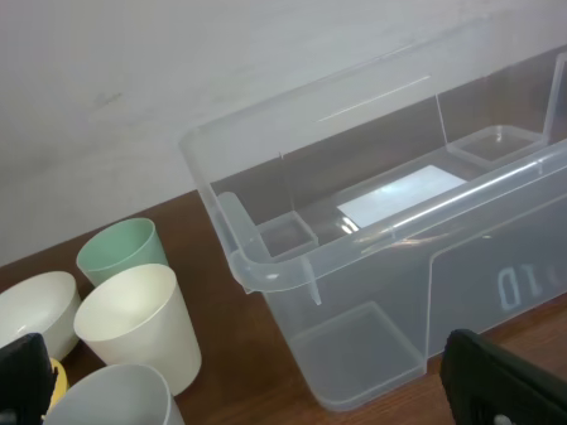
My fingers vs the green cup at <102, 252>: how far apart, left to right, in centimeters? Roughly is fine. 14 cm left
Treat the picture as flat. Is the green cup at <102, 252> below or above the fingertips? Above
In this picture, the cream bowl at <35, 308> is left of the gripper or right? Left
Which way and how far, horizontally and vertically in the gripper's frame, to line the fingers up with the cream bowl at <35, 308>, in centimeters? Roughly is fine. 23 cm left, 22 cm down
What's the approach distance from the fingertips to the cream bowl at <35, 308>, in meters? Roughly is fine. 0.28 m
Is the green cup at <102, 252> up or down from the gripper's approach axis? Down
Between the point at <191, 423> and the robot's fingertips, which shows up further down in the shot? The point at <191, 423>
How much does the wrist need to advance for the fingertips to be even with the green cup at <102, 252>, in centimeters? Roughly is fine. 27 cm
